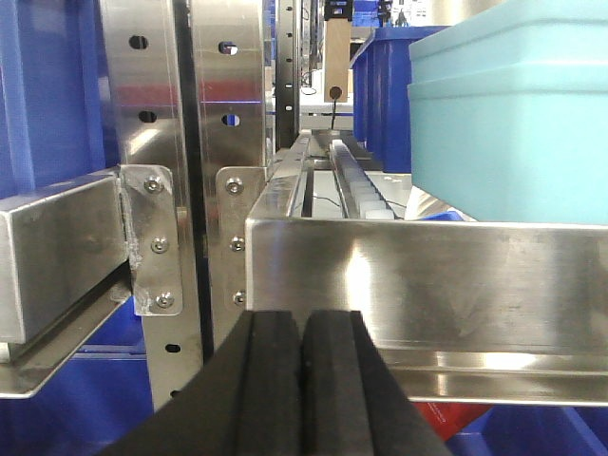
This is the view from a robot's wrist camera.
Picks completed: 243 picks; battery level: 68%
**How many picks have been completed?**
243 picks have been completed.

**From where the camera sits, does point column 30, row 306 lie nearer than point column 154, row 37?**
Yes.

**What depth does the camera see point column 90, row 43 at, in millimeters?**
369 millimeters.

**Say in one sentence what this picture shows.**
It shows a close view of a metal rack with a pale turquoise bin on it and a dark gripper in front.

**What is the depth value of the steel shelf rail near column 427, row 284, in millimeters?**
230 millimeters.

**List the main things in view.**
Metal frame, screws, turquoise bin, blue panels, dark gripper, red object

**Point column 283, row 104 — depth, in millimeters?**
916 millimeters.

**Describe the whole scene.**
A dark gripper points into a shiny metal frame with upright posts full of holes and screws. A pale turquoise bin sits on the right, and blue surfaces show on the left, at the back and below. A bit of something red is visible under the front metal bar.

